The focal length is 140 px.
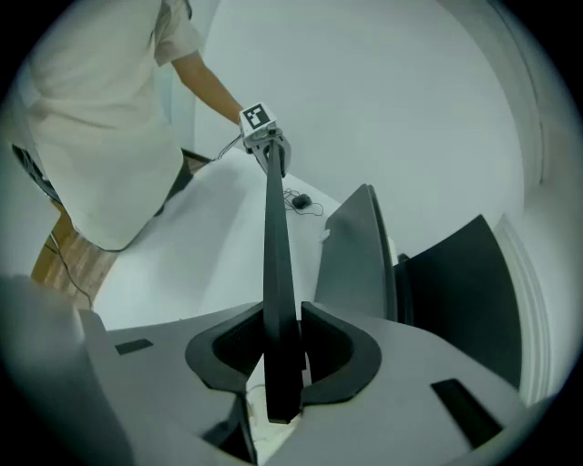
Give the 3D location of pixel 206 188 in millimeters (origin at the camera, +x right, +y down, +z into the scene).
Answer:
(-309, -165, 454)

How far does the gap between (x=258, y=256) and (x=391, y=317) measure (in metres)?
0.367

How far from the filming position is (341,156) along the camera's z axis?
646 millimetres

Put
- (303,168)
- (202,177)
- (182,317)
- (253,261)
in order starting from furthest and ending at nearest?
(303,168), (202,177), (253,261), (182,317)

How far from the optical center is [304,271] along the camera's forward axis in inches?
17.85

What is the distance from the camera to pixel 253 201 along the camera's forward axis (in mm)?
517

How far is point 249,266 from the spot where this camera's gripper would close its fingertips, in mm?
312

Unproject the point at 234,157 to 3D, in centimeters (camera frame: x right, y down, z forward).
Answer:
(-26.9, -36.9, 59.9)

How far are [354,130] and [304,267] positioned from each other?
659 millimetres

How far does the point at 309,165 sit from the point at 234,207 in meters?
0.492

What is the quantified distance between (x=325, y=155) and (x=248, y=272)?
67.5 centimetres

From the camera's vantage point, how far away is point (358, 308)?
23.7 cm

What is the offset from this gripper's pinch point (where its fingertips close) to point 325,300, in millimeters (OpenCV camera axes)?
(107, 135, 247)

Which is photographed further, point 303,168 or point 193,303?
point 303,168

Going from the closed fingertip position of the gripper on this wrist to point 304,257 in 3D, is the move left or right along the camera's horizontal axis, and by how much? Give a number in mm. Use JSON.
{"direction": "right", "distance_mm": 61}

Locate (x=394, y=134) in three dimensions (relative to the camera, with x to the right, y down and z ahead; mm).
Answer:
(498, -469, 471)

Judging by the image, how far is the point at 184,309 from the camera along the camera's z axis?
0.868 ft

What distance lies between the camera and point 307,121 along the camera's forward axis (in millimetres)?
543

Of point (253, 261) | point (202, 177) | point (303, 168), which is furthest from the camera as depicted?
point (303, 168)

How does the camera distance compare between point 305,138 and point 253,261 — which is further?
point 305,138

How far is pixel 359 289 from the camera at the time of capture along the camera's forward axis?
26.0cm

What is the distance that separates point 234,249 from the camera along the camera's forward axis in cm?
39.9

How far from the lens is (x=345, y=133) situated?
1.803ft

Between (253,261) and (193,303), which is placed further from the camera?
(253,261)

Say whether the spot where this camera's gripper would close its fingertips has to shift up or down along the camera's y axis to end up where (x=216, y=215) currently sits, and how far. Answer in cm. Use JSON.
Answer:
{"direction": "up", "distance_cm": 11.3}

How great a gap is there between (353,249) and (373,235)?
67 millimetres

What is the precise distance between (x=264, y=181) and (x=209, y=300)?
516mm
